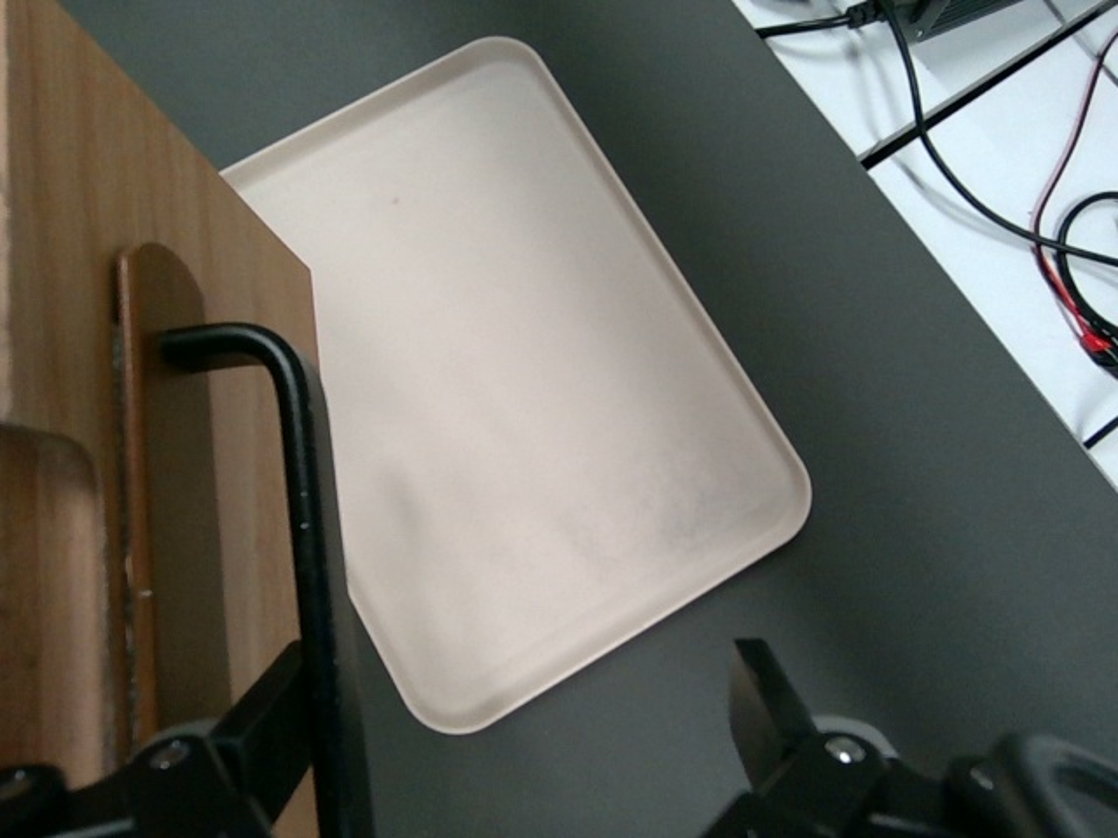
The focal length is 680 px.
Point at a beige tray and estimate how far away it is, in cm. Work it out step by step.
Position in the image: (565, 461)
Endpoints: (321, 122), (634, 633)
Size in pixels = √((634 − 321)² + (633 − 122)²) = 599 px
Real size ≈ 39.0 cm
Distance from the camera = focal length × real size ÷ size in pixels = 680 × 39.0 ÷ 599 = 44.3 cm
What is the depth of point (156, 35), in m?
0.464
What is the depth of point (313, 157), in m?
0.448
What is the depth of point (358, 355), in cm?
42.6
